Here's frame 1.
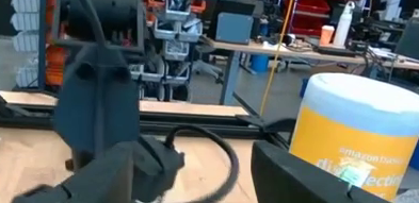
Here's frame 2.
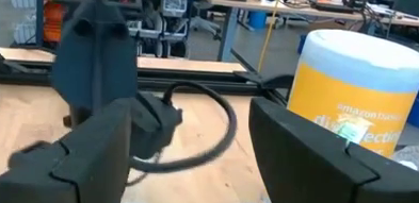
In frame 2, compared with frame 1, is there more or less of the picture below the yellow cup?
More
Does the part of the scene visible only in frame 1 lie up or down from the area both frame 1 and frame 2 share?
Up
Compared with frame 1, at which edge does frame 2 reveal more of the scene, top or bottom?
Bottom
